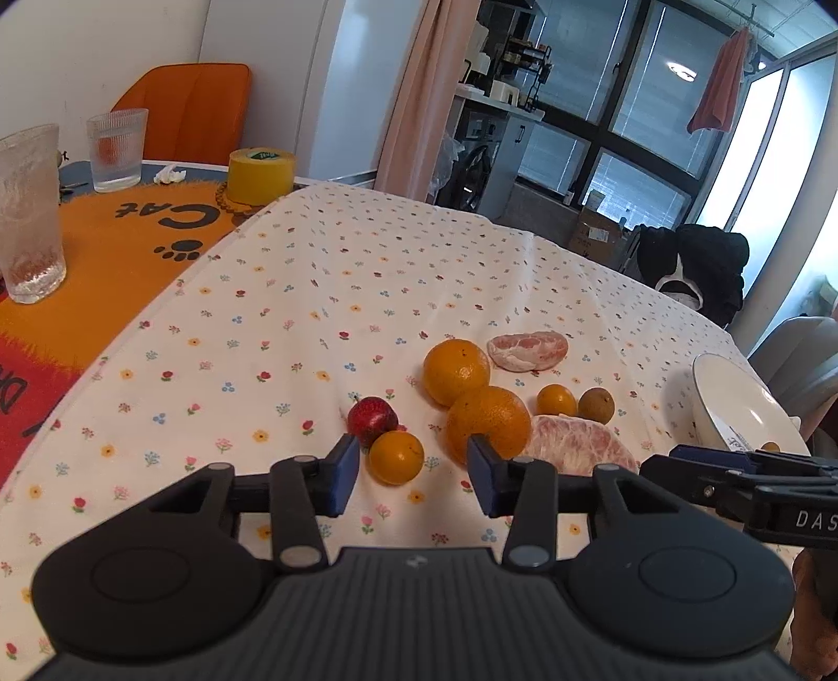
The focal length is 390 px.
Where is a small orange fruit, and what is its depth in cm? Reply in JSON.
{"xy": [493, 412], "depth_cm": 18.2}
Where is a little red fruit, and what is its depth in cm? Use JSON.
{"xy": [371, 417], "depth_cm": 18.1}
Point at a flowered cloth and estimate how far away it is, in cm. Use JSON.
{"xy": [312, 310], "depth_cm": 23.8}
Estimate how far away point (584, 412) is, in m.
0.24
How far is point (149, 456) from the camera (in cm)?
14.7
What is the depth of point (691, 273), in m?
1.01
